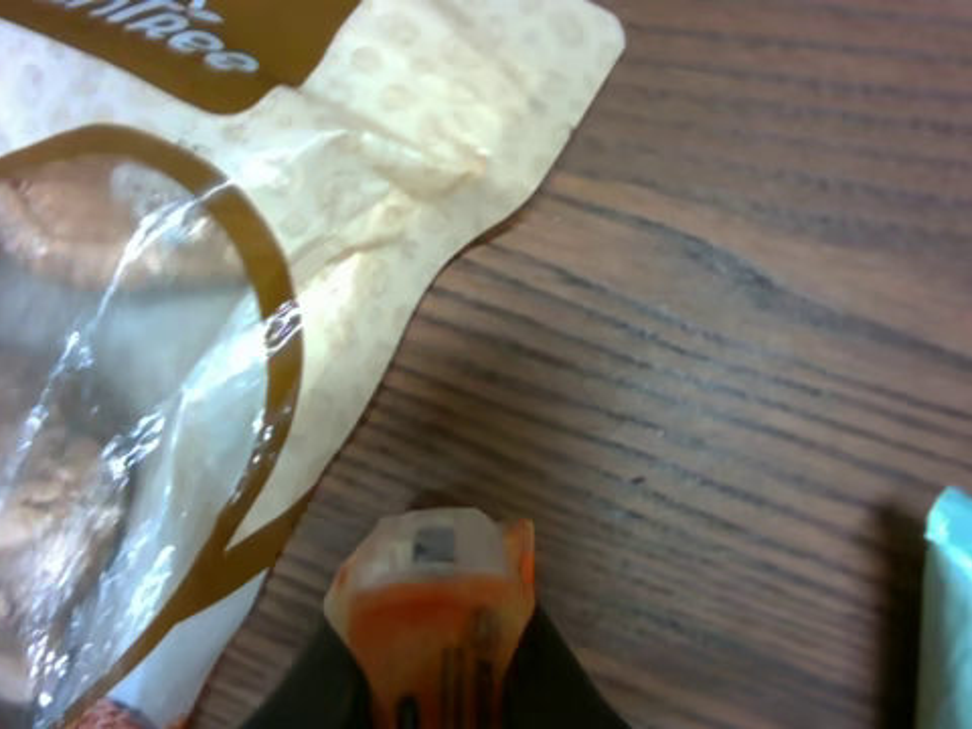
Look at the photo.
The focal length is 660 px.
Suppose you drive the end effector forward by 7 cm. Would you still come up short of the packet at (207, 173)? Answer yes or no.
no
Would you say the packet at (207, 173) is left or right of the gripper?
left
Which one, up or down in the camera frame, makes the tool point straight at the packet at (207, 173)?
up
